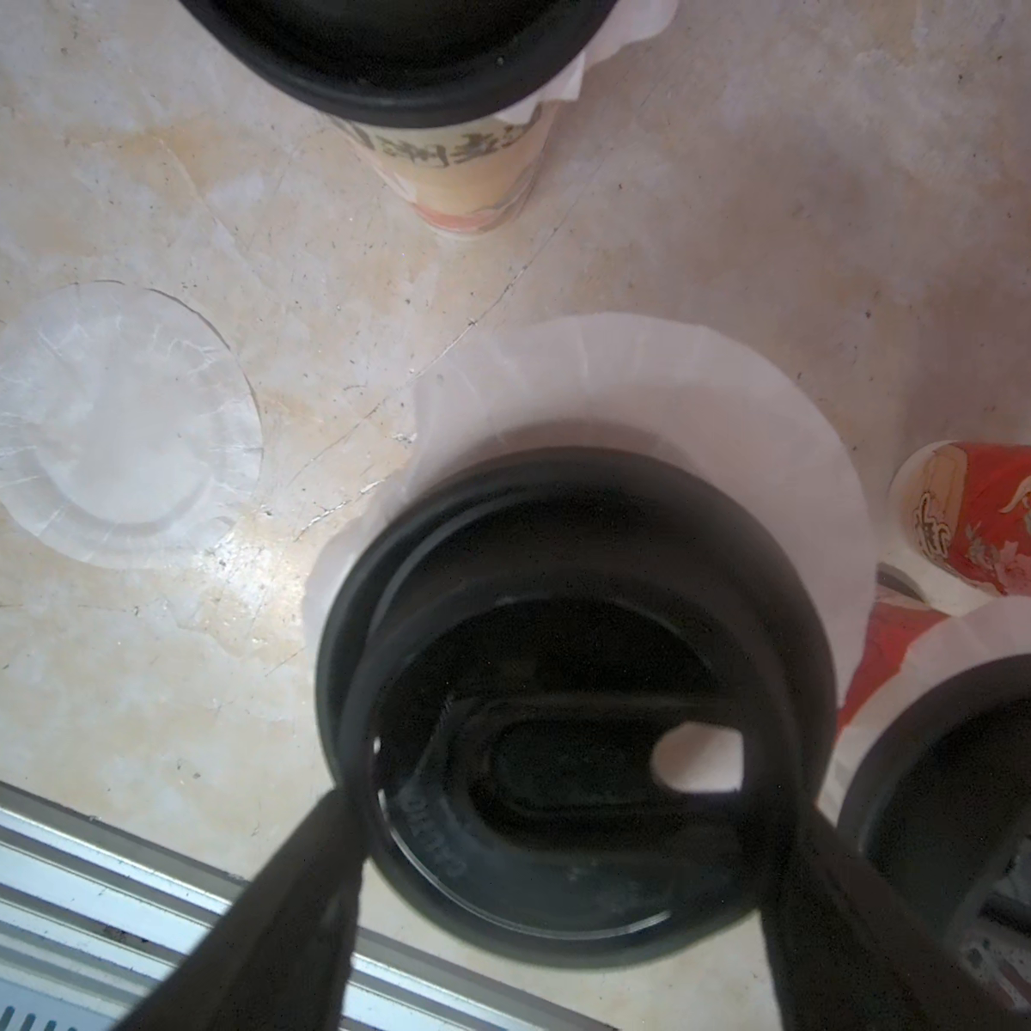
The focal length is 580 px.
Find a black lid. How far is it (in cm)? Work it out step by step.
Pixel: (575, 607)
Endpoints: (473, 472), (689, 941)
Span in pixels = sqrt((689 - 473)**2 + (941 - 472)**2) = 516 px
Actual span ~ 7.9 cm
Distance from the camera = focal length * actual span / span in pixels = 580 * 7.9 / 516 = 8.9 cm
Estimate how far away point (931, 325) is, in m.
0.291
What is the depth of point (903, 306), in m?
0.288
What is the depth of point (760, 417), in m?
0.107
